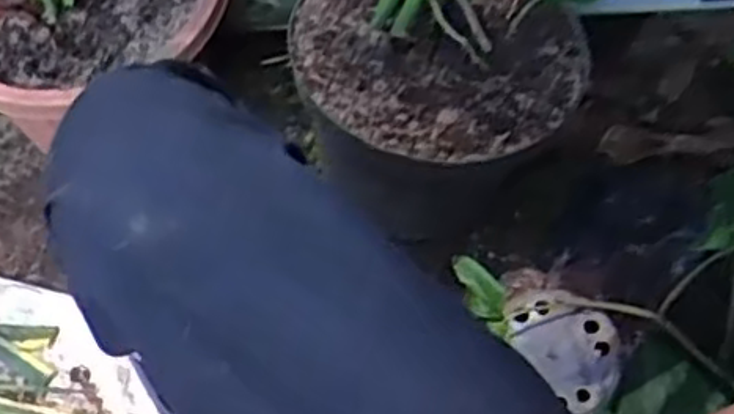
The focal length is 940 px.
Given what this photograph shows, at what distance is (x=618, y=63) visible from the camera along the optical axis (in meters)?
1.172

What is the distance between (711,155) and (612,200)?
109mm

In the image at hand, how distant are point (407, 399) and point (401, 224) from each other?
21.39 inches

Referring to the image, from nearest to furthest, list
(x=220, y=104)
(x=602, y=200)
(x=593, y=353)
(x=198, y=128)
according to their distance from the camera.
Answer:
(x=198, y=128) → (x=220, y=104) → (x=593, y=353) → (x=602, y=200)

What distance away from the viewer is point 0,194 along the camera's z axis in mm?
998

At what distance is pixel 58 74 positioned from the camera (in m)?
0.818

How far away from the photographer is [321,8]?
91.1cm

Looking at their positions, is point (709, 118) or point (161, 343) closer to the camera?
point (161, 343)

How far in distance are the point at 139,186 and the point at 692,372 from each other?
1.933 ft

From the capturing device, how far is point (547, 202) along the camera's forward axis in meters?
1.001

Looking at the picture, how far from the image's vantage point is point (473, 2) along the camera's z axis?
92.8cm

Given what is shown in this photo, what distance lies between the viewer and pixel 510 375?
18.18 inches

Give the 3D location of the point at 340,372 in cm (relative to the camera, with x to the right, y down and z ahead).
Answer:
(-1.2, 7.4, 41.6)

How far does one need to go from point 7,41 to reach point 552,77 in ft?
1.664

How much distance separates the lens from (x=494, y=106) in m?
0.876

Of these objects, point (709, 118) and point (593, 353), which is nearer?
point (593, 353)

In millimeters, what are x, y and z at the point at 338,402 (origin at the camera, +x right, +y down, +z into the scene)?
(-13, 88, 420)

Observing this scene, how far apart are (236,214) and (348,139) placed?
429 millimetres

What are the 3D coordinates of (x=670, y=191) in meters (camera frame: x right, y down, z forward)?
(0.315, -0.016, 1.020)

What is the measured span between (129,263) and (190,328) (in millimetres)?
40

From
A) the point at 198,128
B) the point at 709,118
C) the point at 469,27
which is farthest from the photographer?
the point at 709,118

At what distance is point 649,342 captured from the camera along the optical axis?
84.3 centimetres

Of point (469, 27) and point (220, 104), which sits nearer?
point (220, 104)
